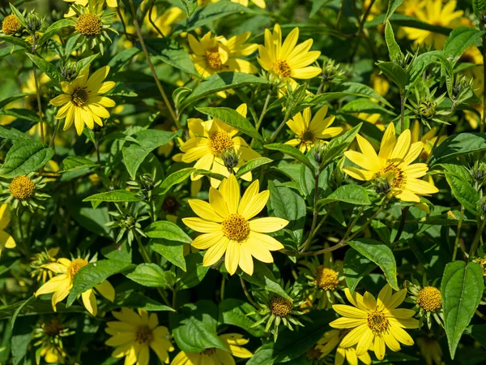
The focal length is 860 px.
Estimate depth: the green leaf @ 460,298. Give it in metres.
Approximately 0.601 m
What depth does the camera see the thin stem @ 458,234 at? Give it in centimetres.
Approximately 64.8 cm
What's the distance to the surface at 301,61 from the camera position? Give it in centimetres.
Approximately 74.0 cm
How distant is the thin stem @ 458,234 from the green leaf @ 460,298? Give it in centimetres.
Approximately 6.5 cm
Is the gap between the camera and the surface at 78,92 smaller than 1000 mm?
Yes
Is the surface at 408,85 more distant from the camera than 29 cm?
Yes
